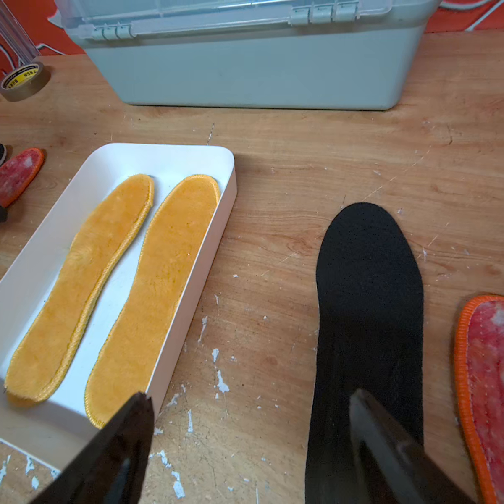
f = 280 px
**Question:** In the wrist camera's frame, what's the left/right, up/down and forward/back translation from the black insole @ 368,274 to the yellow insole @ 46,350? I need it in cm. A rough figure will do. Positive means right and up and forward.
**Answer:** (-28, -6, 2)

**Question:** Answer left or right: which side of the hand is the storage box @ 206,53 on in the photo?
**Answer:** left

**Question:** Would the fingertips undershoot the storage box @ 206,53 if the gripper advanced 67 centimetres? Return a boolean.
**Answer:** false

